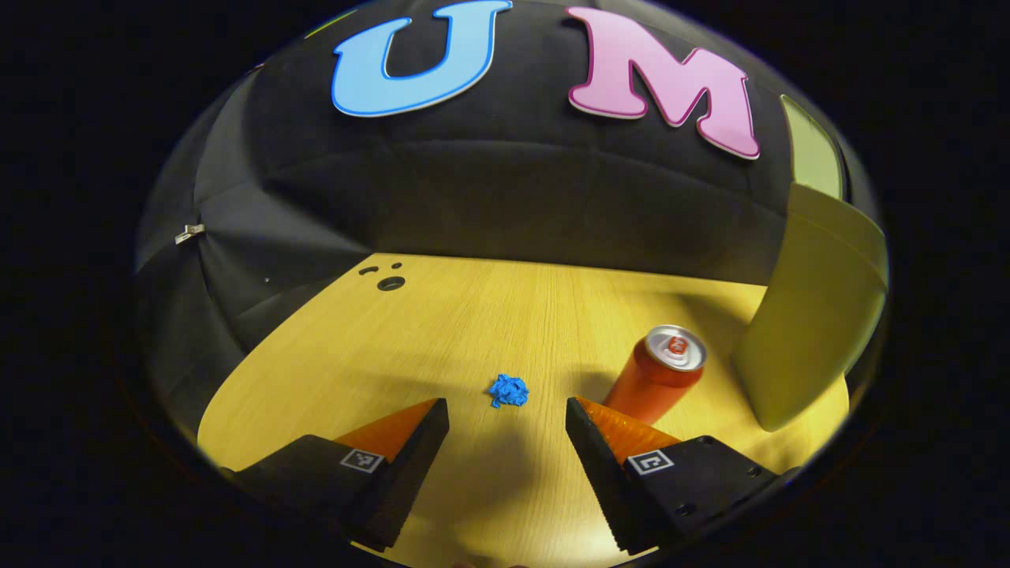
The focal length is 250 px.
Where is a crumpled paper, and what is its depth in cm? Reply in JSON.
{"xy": [508, 390], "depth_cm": 22.4}
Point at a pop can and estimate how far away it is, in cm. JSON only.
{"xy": [656, 375], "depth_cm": 15.2}
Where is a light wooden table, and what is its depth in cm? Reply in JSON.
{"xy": [442, 331], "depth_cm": 31.3}
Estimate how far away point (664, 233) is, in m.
0.38
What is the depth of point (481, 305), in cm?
36.7
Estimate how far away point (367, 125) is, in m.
0.29
